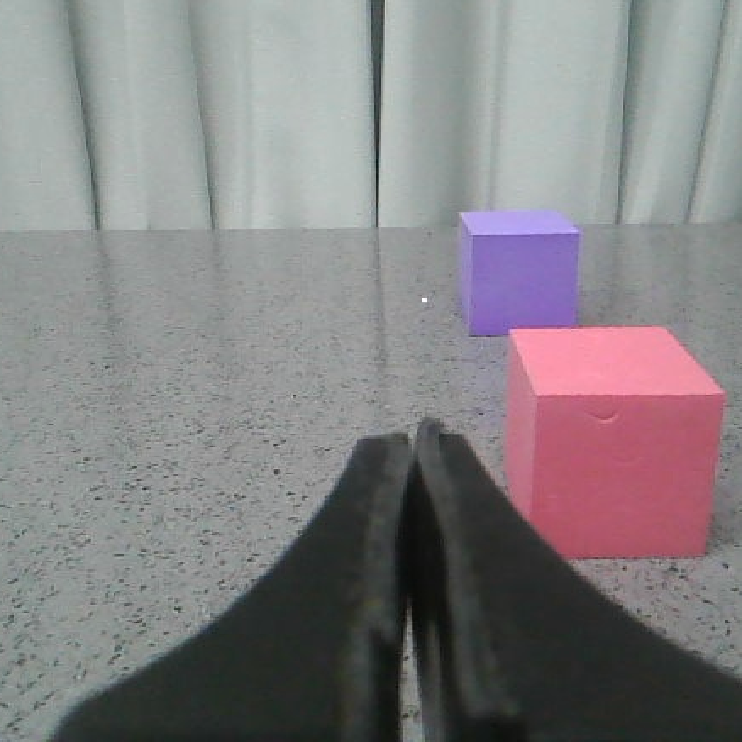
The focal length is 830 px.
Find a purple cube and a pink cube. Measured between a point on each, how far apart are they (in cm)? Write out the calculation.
Purple cube: at (519, 254), depth ≈ 45.7 cm
Pink cube: at (614, 410), depth ≈ 26.0 cm
Difference across the image ≈ 5.9 cm
Depth difference = 45.7 − 26.0 = 19.7 cm
Distance = √(difference across the image² + depth difference²) = √(5.9² + 19.7²) = 20.6 cm
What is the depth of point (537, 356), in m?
0.29
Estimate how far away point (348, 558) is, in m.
0.08
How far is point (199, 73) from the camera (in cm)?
69.3
